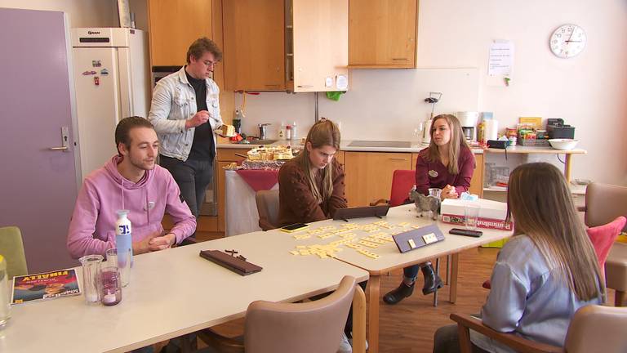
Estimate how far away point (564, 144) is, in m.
4.39
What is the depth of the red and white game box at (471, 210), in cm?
249.4
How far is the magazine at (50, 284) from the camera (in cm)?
166.8
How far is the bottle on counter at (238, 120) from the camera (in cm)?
528.9
